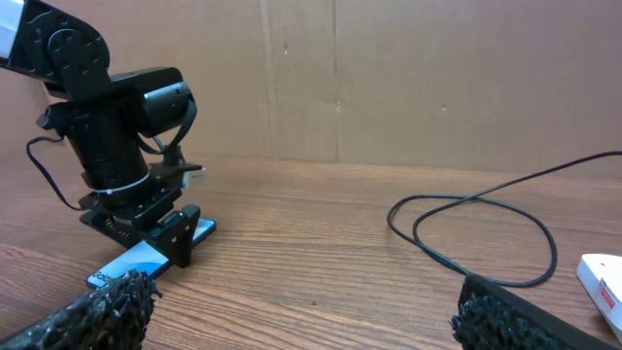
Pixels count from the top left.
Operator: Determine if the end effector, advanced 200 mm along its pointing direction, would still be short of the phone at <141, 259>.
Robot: yep
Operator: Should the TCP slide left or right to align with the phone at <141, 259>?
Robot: left
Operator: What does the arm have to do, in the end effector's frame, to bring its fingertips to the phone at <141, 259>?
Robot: left: 209 mm, down: 187 mm, forward: 237 mm
